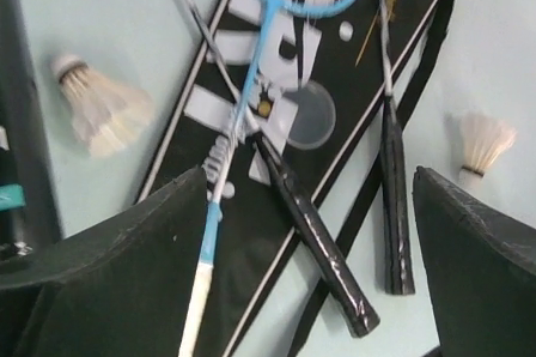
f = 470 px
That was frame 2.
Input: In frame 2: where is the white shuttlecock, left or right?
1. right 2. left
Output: 2.
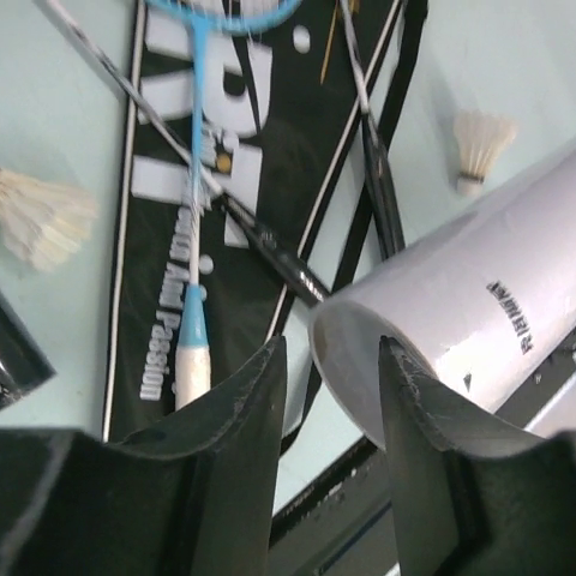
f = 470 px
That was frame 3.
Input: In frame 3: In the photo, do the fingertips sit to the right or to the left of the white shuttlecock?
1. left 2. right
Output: 2.
